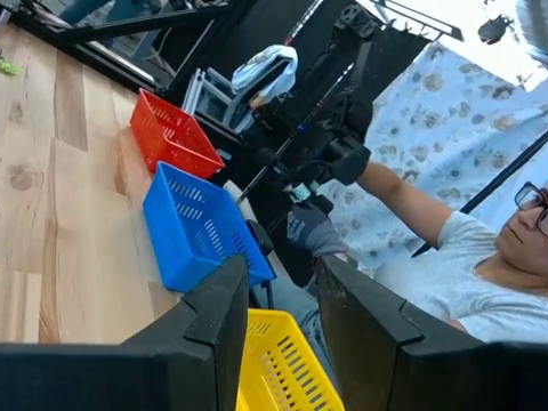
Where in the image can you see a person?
(502, 263)

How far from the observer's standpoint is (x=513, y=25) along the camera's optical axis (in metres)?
2.286

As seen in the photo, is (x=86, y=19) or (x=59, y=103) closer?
(x=59, y=103)

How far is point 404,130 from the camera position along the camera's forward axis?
5.964 feet

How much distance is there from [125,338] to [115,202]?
17.4 centimetres

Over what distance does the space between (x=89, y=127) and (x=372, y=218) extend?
182.9cm

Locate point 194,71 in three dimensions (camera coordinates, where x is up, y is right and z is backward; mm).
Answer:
(272, -162, -743)

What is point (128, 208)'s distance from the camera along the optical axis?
0.413 meters

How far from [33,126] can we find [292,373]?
0.384 m

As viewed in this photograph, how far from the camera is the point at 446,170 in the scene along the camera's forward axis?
5.400 ft

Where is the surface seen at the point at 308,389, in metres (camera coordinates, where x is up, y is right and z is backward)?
(-0.161, 0.030, -0.321)

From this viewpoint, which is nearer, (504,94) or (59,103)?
(59,103)

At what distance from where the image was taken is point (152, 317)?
31.5 cm

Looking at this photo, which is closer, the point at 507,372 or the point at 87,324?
the point at 507,372

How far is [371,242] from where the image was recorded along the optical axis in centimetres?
208.9

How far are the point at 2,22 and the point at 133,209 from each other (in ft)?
1.343

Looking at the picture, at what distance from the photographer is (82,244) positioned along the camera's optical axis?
321 mm

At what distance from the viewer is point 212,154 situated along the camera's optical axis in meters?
0.592
